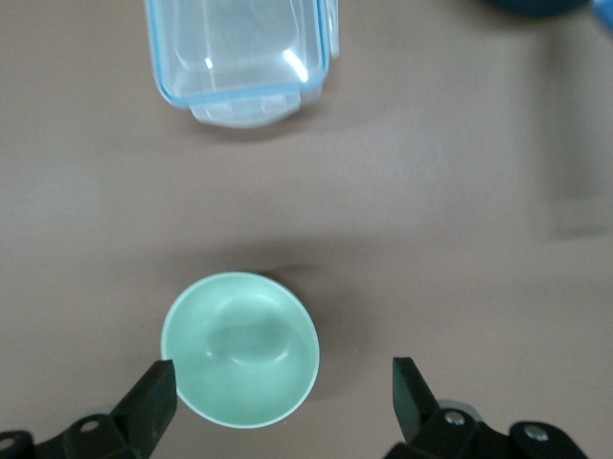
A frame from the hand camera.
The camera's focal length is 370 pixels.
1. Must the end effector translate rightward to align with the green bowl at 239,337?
No.
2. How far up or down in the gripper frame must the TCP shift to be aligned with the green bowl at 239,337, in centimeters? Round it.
6 cm down.
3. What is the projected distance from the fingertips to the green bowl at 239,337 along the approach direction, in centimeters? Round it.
Roughly 18 cm.
